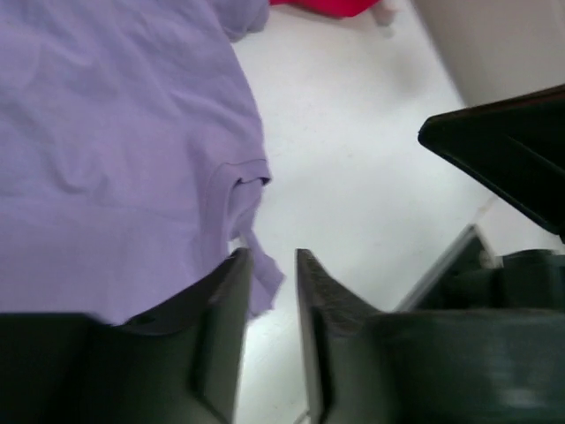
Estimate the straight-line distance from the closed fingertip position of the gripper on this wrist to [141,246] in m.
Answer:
0.14

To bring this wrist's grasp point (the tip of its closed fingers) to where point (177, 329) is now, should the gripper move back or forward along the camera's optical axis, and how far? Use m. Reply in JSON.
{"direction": "back", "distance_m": 0.086}

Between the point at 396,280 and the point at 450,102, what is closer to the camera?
the point at 396,280

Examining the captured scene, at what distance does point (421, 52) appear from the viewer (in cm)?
53.1

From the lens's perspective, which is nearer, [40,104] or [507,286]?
[40,104]

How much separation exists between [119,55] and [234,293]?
0.821 ft

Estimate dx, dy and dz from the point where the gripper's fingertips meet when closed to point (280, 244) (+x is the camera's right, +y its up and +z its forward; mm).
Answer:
(1, -11, 194)

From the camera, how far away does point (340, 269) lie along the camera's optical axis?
37.4 centimetres

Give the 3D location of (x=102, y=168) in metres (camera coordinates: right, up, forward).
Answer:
(-0.134, 0.036, 0.253)

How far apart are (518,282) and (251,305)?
0.27m

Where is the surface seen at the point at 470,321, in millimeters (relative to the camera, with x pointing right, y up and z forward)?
(18, -10, 33)

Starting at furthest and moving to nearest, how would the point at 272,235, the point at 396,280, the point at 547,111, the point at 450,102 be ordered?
the point at 450,102, the point at 396,280, the point at 272,235, the point at 547,111

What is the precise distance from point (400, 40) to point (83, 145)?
0.46 meters

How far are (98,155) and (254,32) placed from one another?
227mm

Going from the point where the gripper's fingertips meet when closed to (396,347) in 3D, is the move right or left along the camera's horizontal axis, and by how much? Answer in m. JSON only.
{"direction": "right", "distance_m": 0.017}

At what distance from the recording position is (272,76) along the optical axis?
0.38 meters

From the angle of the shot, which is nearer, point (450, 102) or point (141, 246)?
point (141, 246)

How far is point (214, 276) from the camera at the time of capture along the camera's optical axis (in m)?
0.11

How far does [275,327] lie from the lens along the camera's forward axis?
32.4 cm

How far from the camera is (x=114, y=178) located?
0.26 metres

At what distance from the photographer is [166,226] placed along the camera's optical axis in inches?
10.35

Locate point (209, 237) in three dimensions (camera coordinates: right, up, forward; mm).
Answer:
(-60, -16, 277)

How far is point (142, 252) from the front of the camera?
24.8cm

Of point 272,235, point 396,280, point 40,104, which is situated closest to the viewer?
point 40,104

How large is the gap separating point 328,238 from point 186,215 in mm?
162

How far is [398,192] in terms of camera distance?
1.454 feet

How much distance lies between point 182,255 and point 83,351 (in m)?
0.24
